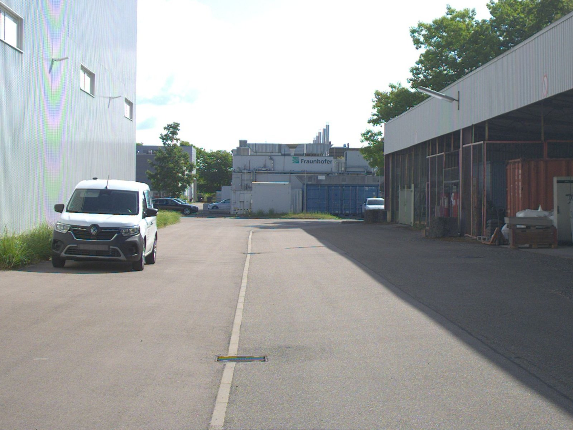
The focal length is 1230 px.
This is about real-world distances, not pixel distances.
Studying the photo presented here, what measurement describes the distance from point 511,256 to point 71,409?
2183cm

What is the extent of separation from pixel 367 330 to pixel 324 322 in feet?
4.10

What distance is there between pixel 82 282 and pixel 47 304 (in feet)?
14.1

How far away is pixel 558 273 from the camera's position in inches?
934

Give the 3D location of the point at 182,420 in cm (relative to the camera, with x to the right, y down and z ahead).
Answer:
(-73, 144, 864)

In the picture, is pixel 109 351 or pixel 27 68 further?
pixel 27 68

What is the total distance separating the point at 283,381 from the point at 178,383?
37.3 inches

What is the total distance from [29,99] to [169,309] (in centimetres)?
2034

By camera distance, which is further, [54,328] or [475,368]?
[54,328]

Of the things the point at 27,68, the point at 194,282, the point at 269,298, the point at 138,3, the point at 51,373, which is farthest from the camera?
the point at 138,3

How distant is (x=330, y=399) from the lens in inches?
376

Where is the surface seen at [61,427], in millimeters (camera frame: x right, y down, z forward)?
(-1496, 1405, 8145)

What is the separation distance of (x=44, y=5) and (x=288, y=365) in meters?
28.5

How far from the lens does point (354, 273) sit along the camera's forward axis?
79.6 ft

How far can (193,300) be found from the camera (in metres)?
18.2

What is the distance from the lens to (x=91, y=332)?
13.8 metres

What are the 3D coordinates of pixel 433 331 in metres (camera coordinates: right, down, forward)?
(1.65, 1.30, 13.84)

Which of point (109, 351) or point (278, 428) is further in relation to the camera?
point (109, 351)

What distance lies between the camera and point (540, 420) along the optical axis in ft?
27.6

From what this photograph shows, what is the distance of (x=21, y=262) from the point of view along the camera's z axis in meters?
23.0

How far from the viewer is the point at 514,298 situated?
18.1 meters

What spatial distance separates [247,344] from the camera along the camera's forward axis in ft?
43.7

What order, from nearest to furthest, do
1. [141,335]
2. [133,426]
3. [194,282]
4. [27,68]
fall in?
[133,426] → [141,335] → [194,282] → [27,68]
